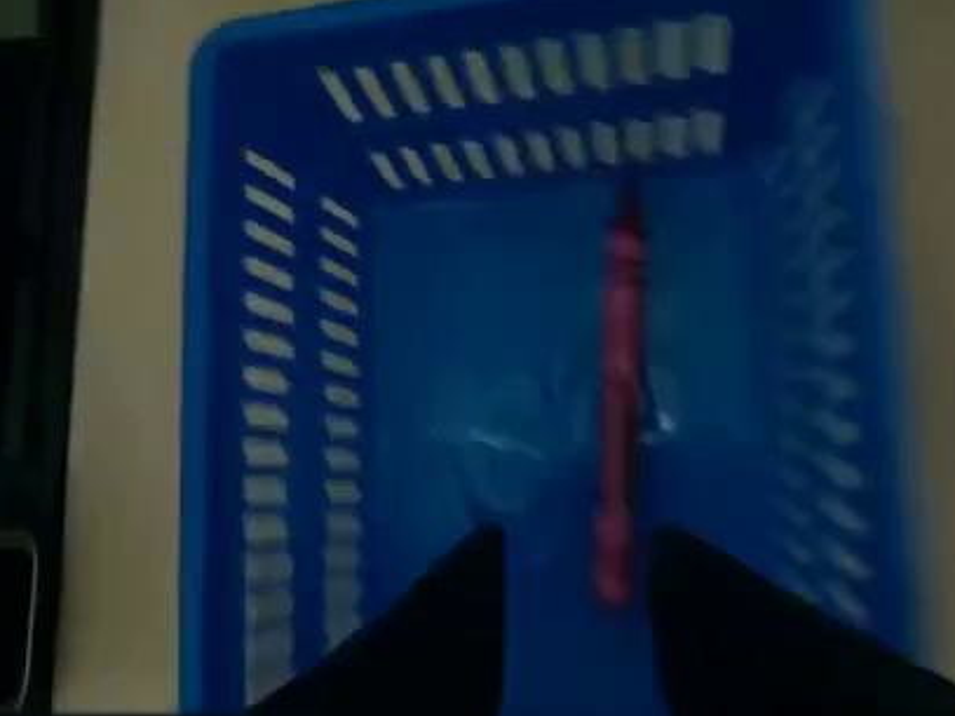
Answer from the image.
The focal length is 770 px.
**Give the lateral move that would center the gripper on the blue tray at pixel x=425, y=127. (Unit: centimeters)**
Left 2.8 cm

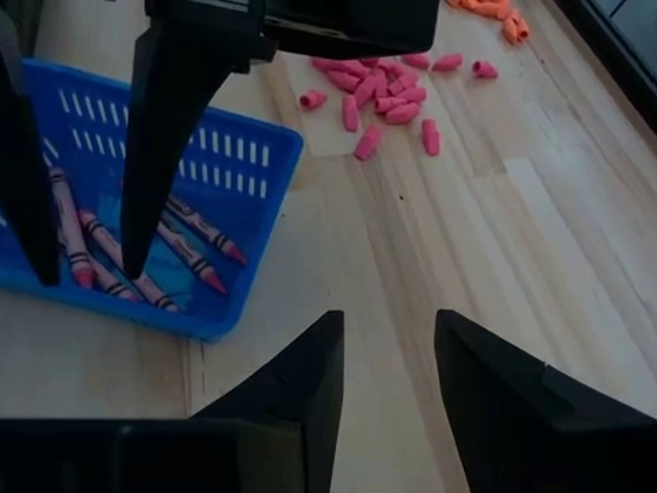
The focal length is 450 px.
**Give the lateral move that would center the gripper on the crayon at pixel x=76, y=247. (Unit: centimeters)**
Left 14.7 cm

